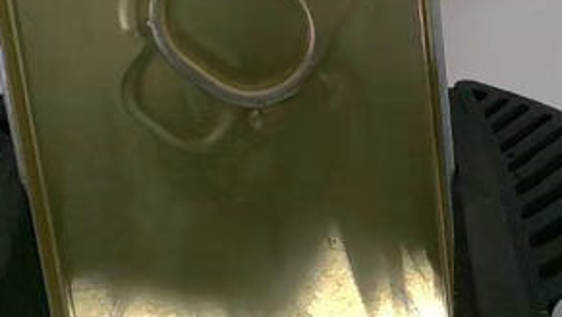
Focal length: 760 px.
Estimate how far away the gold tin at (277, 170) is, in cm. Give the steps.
Actual size ≈ 5.3 cm
Opposite edges: (29, 193), (446, 155)
Size in the image = √((446 − 29)² + (193 − 155)²) = 419 px
Depth = focal length × actual size ÷ size in the image = 760 × 5.3 ÷ 419 = 9.6 cm
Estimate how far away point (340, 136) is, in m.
0.098
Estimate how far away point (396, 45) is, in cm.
9.8
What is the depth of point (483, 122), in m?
0.106
